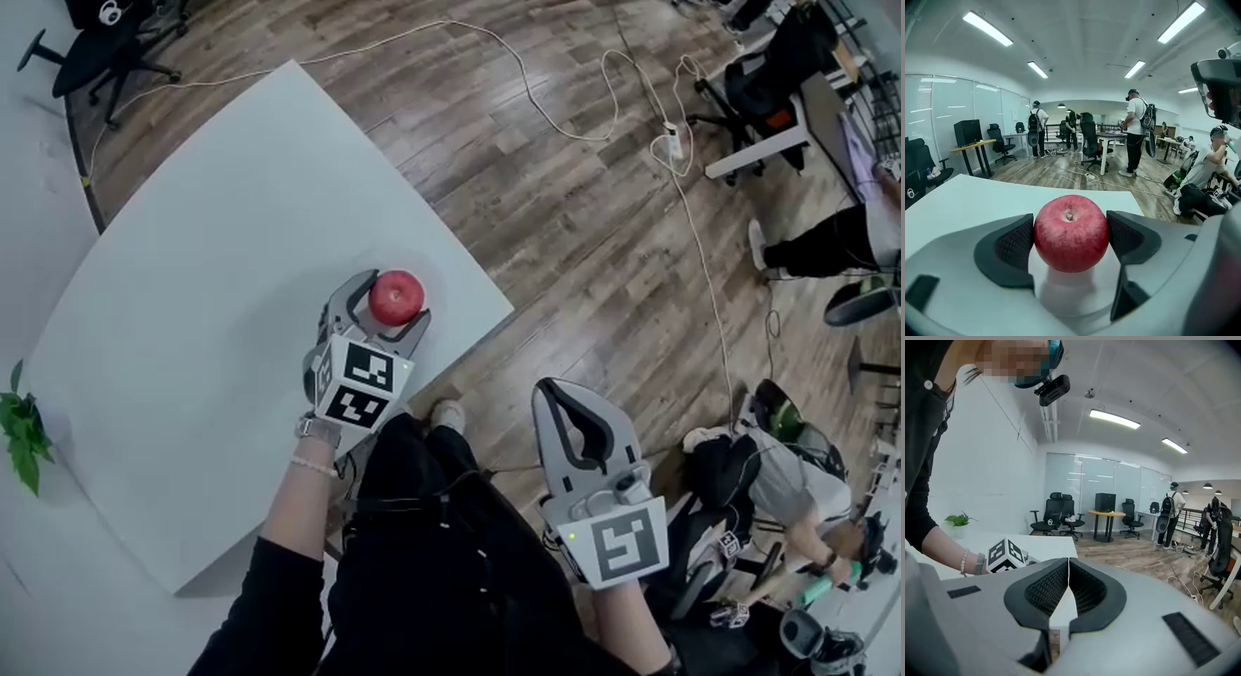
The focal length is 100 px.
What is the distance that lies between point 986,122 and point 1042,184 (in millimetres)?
2422

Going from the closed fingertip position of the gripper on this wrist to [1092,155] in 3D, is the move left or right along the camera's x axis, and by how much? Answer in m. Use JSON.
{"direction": "right", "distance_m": 0.385}

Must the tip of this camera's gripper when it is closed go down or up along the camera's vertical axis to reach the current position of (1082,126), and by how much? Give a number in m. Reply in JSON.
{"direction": "up", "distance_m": 0.866}

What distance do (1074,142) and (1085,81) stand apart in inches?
116.91

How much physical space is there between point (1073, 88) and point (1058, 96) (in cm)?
79.4

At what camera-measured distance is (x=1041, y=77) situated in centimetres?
334.6

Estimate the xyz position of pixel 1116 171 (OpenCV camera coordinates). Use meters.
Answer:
(0.936, 0.080, 2.072)

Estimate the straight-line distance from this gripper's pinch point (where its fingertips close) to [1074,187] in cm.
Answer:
144.8

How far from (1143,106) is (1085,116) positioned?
1.006 m

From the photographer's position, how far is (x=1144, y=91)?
340.3 cm

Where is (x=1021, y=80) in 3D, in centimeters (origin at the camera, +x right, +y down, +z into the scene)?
(-209.3, -363.4, 296.8)

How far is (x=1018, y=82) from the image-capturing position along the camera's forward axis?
2.881m

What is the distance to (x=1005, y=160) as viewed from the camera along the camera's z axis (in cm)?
265.2

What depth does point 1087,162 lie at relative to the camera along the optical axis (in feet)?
7.716

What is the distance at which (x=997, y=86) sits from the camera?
78.57 inches

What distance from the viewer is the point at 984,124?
1.971 metres

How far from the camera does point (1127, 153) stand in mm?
3450

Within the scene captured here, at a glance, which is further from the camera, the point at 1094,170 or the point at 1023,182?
the point at 1094,170

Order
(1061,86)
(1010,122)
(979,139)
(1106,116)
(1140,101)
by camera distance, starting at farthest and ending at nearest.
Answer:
(1106,116), (1061,86), (1010,122), (979,139), (1140,101)

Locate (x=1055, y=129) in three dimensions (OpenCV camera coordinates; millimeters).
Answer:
(-951, -2050, 5009)

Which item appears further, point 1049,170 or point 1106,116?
point 1106,116

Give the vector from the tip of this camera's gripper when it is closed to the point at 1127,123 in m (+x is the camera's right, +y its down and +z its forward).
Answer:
(0.951, -0.816, 1.408)

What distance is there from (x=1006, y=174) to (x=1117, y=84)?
211.69 inches

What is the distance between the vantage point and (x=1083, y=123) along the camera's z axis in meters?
1.777

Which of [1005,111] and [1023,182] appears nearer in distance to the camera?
[1023,182]

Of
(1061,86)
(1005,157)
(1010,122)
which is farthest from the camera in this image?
(1061,86)

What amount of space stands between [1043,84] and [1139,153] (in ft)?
15.955
